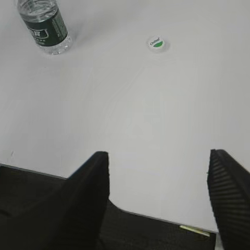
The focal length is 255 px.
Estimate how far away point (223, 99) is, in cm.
40.5
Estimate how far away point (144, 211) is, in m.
0.328
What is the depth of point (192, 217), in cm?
32.3
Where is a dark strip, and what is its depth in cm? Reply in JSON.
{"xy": [150, 229], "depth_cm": 84.3}
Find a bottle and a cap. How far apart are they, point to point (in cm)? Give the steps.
Bottle: pixel (44, 23), depth ≈ 40.0 cm
Cap: pixel (157, 43), depth ≈ 45.5 cm
Offset in the image plane ≈ 17.4 cm
Depth offset = 45.5 − 40.0 = 5.5 cm
Straight-line distance = √(offset in the image plane² + depth offset²) = √(17.4² + 5.5²) = 18.2 cm
